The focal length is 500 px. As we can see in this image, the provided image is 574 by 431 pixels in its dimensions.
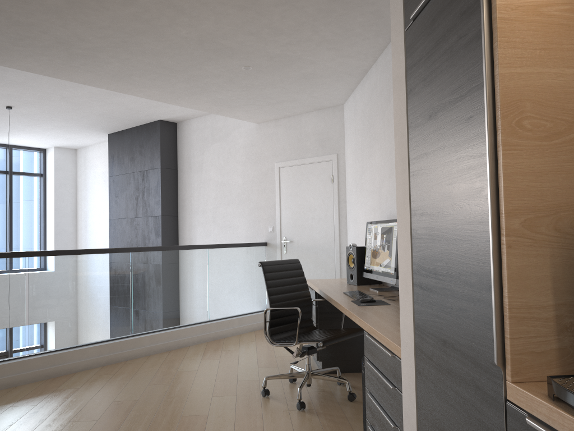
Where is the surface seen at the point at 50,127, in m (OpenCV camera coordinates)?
(-3.80, -1.41, 8.00)

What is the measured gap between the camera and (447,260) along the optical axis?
1.43 meters

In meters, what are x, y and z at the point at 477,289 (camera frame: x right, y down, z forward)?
(0.48, 0.19, 1.25)

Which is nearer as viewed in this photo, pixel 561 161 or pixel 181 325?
pixel 561 161

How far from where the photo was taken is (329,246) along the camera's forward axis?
592cm

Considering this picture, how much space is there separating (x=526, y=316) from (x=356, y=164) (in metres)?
4.18

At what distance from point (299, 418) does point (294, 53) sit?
2817 millimetres

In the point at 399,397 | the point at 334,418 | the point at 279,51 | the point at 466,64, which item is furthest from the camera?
the point at 279,51

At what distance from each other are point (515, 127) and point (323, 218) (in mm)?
4867

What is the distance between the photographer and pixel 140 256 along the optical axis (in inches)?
202

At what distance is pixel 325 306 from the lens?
13.9 ft

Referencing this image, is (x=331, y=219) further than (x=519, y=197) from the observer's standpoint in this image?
Yes

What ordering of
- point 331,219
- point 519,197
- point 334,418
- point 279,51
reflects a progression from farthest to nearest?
point 331,219 → point 279,51 → point 334,418 → point 519,197

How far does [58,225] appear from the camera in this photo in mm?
9625

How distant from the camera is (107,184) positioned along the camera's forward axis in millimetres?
9191

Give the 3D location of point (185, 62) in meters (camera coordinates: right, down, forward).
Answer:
(-0.88, -1.32, 4.29)

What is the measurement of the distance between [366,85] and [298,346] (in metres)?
2.76

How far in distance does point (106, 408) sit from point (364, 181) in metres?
3.00

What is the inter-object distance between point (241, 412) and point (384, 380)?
1.61 metres

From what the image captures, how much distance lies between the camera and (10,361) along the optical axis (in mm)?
4112

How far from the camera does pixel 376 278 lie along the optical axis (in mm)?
3836

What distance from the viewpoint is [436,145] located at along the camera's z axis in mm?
1499

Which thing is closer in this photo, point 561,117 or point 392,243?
point 561,117
